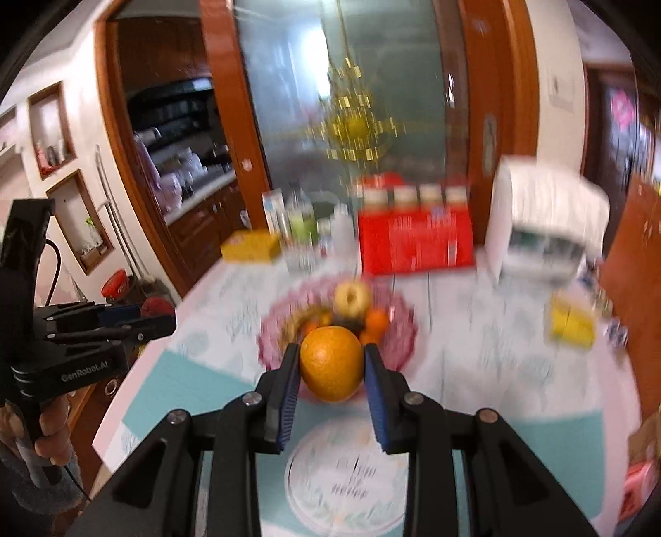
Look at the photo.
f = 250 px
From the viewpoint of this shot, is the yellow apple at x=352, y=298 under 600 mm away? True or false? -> true
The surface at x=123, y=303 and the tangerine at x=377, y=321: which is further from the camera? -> the surface at x=123, y=303
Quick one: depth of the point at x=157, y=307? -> 171 mm
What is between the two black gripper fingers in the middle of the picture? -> An orange.
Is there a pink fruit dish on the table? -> Yes, there is.
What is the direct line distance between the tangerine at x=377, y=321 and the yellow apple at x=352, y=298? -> 65 mm
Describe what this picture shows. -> A black two-fingered gripper holds an orange over a table set with a pink dish of fruit, a red box and other household items, with a kitchen visible through a doorway behind.
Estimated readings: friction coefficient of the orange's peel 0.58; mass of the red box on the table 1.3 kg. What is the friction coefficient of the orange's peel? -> The friction coefficient of the orange's peel is 0.58.
